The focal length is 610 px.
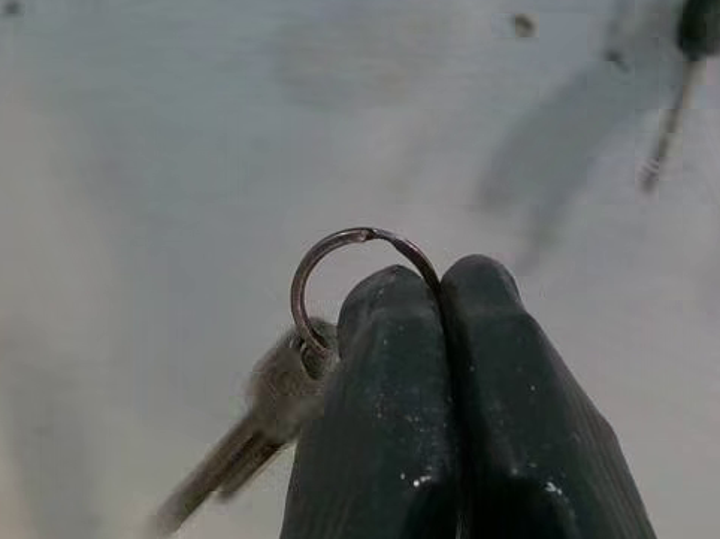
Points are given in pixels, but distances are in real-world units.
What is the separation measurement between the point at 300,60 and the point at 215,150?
62 millimetres

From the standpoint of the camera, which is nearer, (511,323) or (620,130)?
(511,323)

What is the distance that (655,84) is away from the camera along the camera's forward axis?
7.60 inches

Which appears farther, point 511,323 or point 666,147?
point 666,147

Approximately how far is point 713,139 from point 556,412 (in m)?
0.173

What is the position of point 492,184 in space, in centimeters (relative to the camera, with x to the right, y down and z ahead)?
(5.1, -3.3, 23.2)

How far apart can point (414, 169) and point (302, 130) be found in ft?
0.168

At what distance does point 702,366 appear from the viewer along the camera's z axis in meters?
0.228

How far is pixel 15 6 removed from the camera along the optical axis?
0.943 ft

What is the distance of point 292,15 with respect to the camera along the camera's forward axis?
23.6cm

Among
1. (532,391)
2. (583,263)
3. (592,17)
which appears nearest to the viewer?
(532,391)

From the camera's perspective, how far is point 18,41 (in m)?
0.296

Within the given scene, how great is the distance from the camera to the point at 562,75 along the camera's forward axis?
0.671 ft

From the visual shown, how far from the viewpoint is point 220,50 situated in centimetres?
25.5

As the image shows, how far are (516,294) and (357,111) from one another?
0.169m

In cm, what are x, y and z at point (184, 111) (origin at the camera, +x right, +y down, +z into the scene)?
(-7.9, -7.1, 27.5)

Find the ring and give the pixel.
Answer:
(350, 256)

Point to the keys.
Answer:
(256, 435)

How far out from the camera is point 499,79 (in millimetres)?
214
